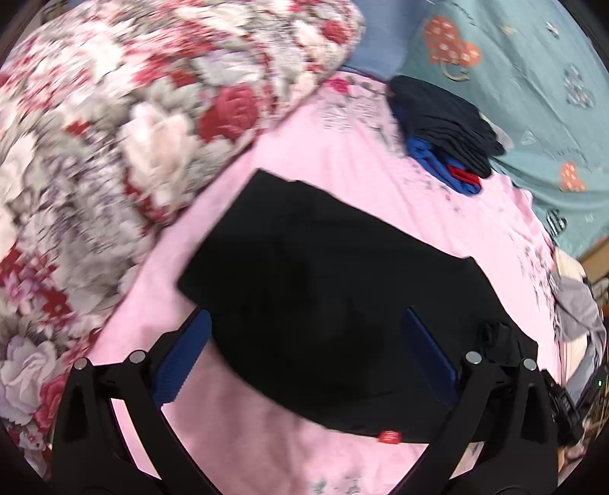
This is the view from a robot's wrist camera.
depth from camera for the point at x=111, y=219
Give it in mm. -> 103 millimeters
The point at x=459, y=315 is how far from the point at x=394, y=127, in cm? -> 31.5 centimeters
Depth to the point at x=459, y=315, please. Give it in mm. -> 223 millimeters
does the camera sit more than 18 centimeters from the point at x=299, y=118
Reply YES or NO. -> YES
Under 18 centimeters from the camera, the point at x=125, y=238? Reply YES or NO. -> YES
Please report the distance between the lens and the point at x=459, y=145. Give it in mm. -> 311 millimeters
